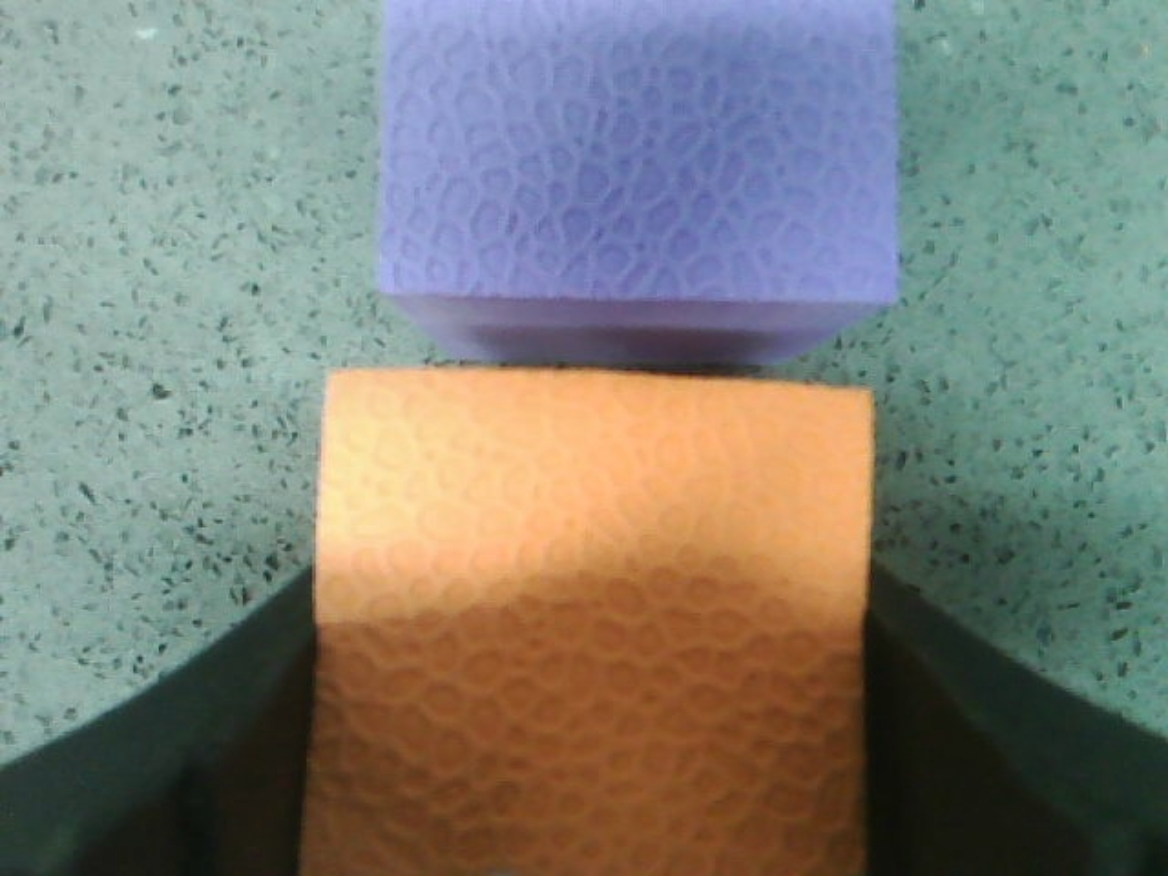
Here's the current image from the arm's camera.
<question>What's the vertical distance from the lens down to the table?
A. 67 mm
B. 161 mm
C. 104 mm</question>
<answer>B</answer>
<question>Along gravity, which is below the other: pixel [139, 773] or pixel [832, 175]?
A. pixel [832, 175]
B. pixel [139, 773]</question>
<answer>A</answer>
